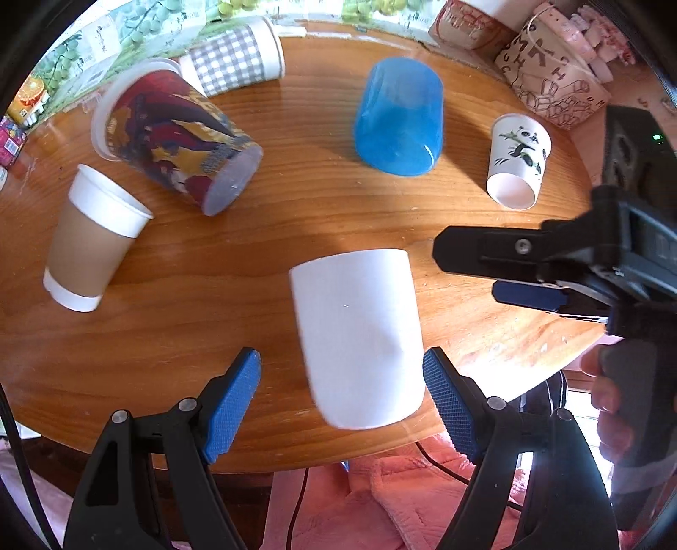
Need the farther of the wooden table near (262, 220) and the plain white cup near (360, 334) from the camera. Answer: wooden table
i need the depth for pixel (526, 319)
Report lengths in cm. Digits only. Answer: 21
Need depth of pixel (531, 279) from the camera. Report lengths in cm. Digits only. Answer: 7
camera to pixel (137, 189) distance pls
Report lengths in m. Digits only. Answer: 0.15
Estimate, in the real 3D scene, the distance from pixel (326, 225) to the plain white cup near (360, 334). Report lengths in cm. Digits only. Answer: 9
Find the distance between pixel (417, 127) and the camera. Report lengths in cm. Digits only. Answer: 15
